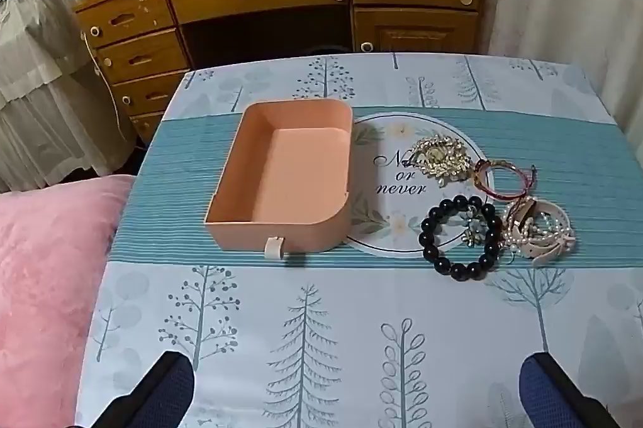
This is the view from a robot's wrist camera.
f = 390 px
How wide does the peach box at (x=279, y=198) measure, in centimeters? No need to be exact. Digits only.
14
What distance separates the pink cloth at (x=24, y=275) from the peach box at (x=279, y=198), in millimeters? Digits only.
561
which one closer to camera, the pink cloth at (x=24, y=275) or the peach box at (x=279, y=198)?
peach box
